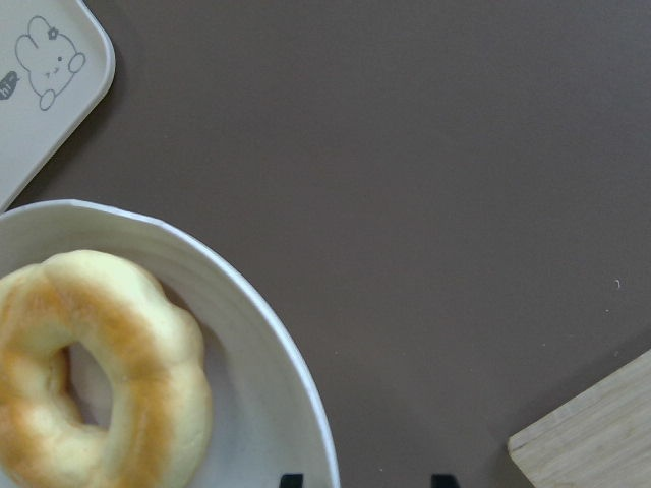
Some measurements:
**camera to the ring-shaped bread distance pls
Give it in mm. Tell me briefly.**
Depth: 152 mm.

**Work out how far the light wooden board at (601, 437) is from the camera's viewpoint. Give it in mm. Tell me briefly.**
271 mm from the camera.

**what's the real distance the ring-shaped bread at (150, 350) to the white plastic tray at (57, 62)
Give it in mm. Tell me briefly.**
324 mm

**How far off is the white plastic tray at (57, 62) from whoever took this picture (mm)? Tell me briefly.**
Roughly 372 mm.

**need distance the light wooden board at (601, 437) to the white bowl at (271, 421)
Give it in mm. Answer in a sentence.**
It's about 211 mm.

